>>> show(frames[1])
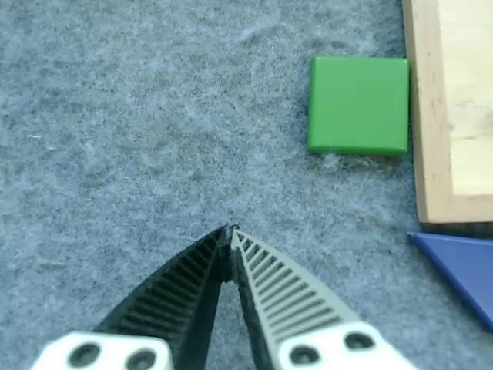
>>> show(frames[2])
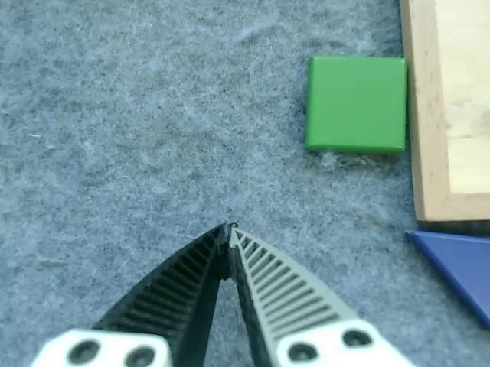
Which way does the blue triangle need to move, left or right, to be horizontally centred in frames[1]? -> left
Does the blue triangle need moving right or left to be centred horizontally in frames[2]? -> left
